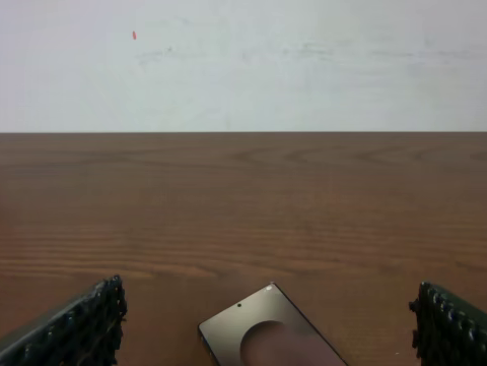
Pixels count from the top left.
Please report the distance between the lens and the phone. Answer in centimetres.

25.3 cm

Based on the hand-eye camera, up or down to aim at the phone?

Down

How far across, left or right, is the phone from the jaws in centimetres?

1.3 cm left

